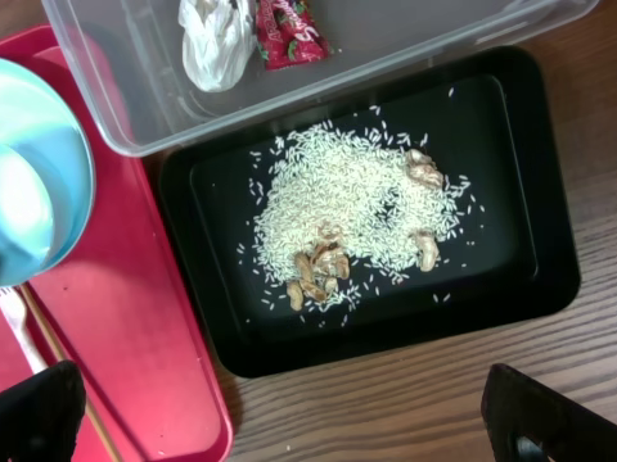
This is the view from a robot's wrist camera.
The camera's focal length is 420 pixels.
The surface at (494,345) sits 34.7 cm from the camera.
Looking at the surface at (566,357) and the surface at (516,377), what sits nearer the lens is the surface at (516,377).
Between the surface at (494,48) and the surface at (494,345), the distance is 22.6 cm.
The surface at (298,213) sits 33.5 cm from the camera.
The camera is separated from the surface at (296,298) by 34.7 cm.
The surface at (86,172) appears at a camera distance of 33.6 cm.
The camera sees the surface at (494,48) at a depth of 27.7 cm.
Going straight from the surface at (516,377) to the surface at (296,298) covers 26.8 cm.
